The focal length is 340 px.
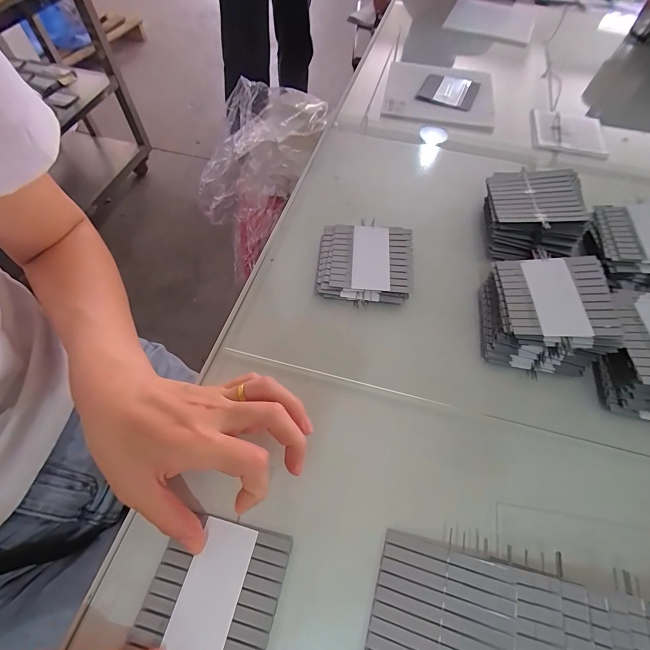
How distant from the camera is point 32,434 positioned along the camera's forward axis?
29.1cm

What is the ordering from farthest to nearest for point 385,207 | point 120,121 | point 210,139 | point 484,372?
point 210,139 → point 120,121 → point 385,207 → point 484,372

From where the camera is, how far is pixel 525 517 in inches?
9.38

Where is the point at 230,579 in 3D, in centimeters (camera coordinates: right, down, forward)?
(-5.9, 15.8, 21.2)

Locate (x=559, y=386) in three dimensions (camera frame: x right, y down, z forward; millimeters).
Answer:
(195, 51, 284)

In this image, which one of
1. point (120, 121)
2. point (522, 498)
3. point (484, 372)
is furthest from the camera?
point (120, 121)

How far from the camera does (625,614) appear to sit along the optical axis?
0.621 ft

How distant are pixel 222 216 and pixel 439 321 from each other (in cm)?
52.9

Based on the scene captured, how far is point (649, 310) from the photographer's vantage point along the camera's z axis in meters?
0.289

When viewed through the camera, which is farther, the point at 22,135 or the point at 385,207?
the point at 385,207

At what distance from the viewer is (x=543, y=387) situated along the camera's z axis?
0.929ft

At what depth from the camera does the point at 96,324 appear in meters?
0.262

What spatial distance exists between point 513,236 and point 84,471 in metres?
0.475

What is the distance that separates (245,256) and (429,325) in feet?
1.899

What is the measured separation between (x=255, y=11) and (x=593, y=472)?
147.2 centimetres

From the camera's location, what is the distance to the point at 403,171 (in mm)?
503

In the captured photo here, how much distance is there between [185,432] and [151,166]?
196.7 cm

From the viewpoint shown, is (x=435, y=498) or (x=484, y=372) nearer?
(x=435, y=498)

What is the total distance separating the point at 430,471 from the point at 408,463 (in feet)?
0.054

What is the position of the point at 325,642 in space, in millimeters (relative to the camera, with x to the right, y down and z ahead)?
(0, 184, 198)

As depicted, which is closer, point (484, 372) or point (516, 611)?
point (516, 611)

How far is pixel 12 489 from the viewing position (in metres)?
0.274

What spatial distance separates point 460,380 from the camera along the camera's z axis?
28.7 centimetres
